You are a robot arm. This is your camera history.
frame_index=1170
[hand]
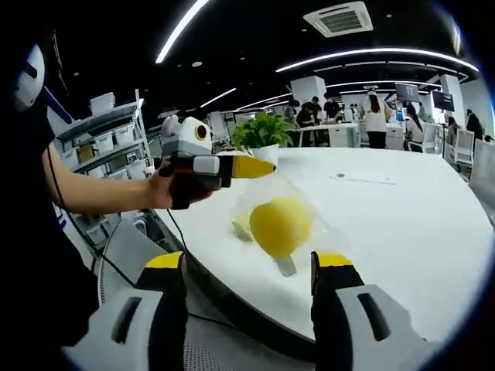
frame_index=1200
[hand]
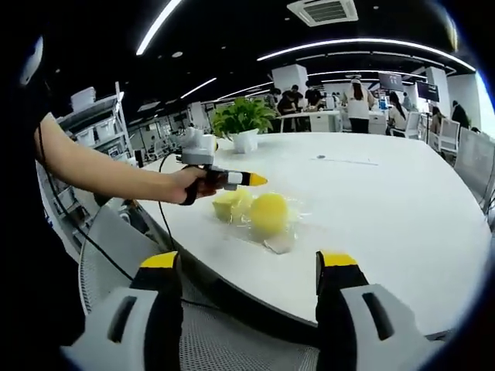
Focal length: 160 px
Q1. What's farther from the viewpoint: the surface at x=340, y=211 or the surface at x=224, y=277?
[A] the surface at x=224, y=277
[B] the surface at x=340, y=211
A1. [B] the surface at x=340, y=211

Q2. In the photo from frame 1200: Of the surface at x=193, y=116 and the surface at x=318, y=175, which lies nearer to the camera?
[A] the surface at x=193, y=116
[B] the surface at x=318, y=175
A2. [B] the surface at x=318, y=175

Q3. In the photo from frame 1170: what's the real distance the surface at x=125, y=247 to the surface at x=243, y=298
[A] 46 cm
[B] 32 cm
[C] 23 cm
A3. [C] 23 cm

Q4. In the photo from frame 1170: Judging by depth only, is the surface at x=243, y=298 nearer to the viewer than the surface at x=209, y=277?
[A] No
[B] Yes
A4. [B] Yes

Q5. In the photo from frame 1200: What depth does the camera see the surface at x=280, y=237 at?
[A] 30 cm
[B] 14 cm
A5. [A] 30 cm

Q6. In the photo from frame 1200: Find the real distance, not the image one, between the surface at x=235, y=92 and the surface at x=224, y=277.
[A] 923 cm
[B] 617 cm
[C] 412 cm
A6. [B] 617 cm

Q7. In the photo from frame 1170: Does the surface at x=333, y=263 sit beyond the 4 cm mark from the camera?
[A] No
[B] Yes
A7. [B] Yes

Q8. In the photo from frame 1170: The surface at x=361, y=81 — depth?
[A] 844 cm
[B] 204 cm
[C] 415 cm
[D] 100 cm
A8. [C] 415 cm

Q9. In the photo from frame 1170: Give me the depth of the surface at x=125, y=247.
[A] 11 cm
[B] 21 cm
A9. [B] 21 cm

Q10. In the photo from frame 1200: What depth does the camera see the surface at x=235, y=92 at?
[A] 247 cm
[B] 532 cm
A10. [B] 532 cm

